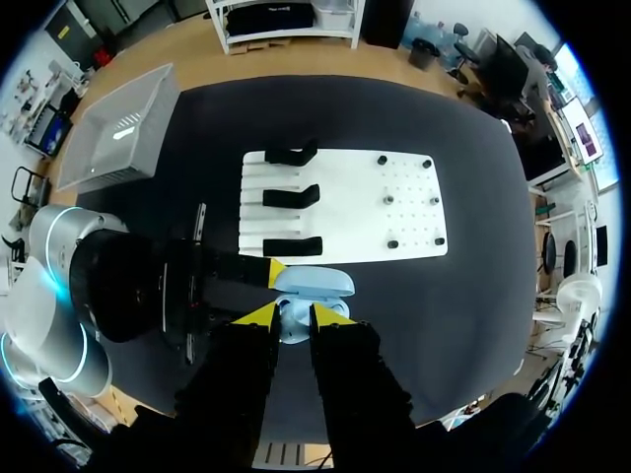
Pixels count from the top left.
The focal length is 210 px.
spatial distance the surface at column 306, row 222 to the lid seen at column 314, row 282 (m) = 0.155
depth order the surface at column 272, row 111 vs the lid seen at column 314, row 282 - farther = surface at column 272, row 111
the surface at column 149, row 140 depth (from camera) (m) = 0.254
